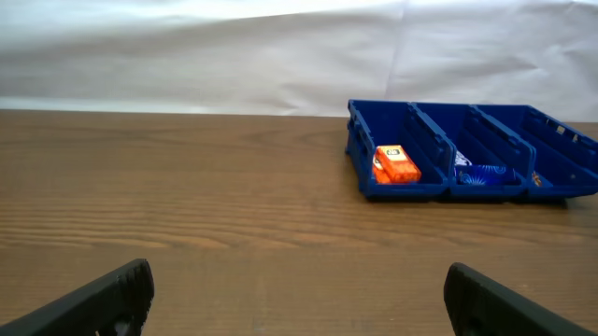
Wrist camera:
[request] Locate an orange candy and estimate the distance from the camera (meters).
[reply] (395,163), 0.383 metres
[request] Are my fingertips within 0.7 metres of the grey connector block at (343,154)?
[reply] no grey connector block in view
